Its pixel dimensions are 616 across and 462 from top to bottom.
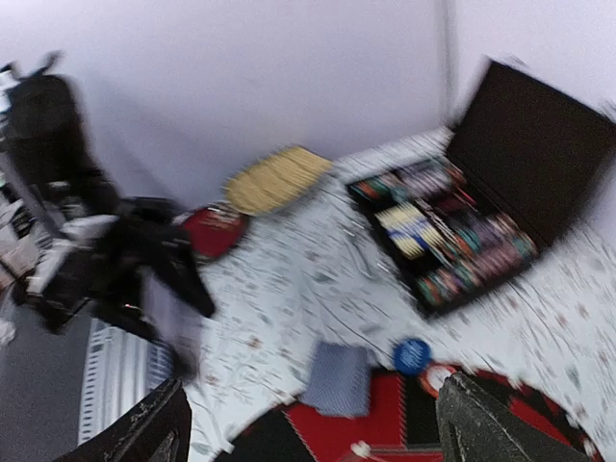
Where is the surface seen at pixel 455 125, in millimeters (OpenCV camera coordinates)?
(282, -199, 569)

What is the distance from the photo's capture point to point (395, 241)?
1.544 ft

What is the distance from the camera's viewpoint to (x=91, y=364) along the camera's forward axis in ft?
1.445

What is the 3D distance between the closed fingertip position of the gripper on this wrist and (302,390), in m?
0.306

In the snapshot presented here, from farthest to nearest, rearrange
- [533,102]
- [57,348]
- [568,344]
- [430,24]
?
[430,24], [57,348], [533,102], [568,344]

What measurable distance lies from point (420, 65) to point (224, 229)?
21.56 inches

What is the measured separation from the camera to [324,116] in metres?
0.682

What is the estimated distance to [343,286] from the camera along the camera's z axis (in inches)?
18.44

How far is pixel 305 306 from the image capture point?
456 millimetres

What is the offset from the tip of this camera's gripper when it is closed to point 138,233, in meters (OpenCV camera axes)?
(-0.120, -0.049, 0.113)

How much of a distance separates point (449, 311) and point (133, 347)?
1.555 feet

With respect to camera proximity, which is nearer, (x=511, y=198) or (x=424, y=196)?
(x=511, y=198)

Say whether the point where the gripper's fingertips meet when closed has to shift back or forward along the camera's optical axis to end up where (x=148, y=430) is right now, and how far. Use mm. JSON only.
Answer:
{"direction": "back", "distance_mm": 24}

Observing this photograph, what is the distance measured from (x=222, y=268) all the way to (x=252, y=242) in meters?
0.072

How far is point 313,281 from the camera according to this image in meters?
0.488

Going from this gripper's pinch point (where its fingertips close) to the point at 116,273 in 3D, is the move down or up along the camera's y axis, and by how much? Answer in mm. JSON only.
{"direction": "up", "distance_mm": 20}

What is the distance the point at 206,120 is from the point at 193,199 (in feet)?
0.656

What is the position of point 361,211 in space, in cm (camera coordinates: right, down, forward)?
(8.5, -2.9, 53.4)

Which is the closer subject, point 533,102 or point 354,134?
point 533,102

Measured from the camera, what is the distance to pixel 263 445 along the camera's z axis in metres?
0.319

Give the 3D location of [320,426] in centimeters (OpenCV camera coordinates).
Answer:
(1.3, 22.3, 32.5)

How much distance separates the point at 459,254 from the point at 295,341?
0.818 feet

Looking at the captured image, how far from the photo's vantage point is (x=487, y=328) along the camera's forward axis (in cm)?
36.4

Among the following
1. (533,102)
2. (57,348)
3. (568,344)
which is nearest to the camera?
(568,344)

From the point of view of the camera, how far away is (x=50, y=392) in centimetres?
40.5

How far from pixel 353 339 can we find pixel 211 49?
55.6 centimetres

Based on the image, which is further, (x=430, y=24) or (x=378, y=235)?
(x=430, y=24)
